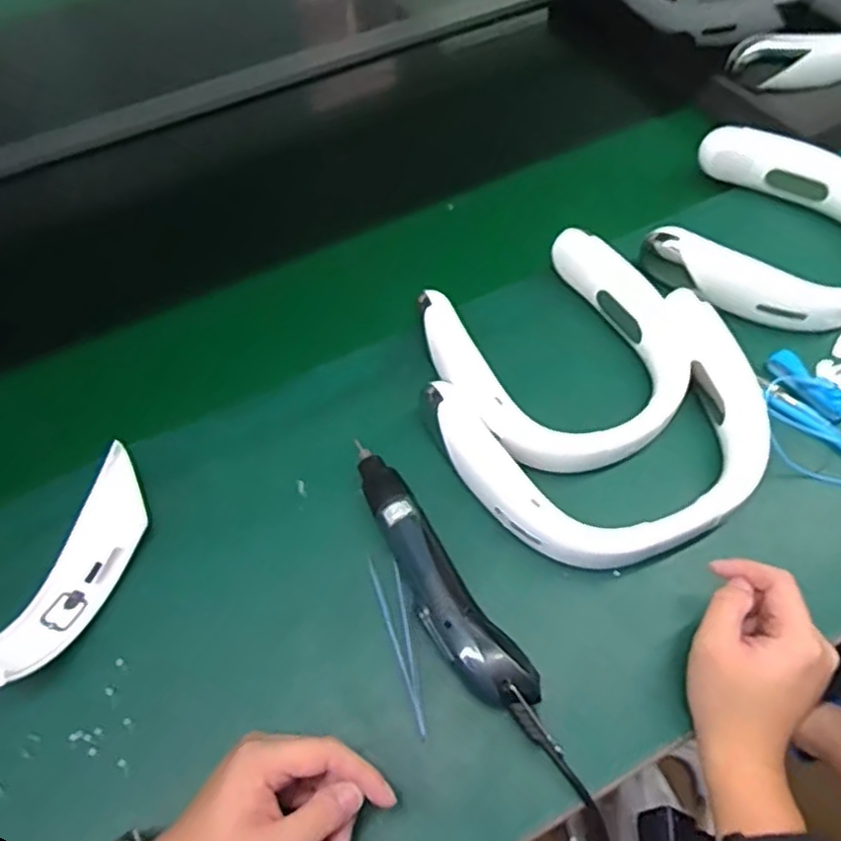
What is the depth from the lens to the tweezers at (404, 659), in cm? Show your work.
Opposite edges: (372, 558), (426, 737)
Real size across the view ≈ 12.8 cm
Size in the image = √((426 − 372)² + (737 − 558)²) = 187 px
Focal length ≈ 700 px
Depth = focal length × real size / size in the image = 700 × 12.8 / 187 = 47.9 cm
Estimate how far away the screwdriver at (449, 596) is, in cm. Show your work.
Opposite edges: (357, 445), (537, 704)
Real size across the view ≈ 22.3 cm
Size in the image = √((537 − 357)² + (704 − 445)²) = 315 px
Depth = focal length × real size / size in the image = 700 × 22.3 / 315 = 49.6 cm
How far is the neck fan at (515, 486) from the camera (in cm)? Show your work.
Opposite edges: (460, 478), (753, 369)
Real size across the view ≈ 24.2 cm
Size in the image = √((753 − 460)² + (478 − 369)²) = 313 px
Depth = focal length × real size / size in the image = 700 × 24.2 / 313 = 54.1 cm
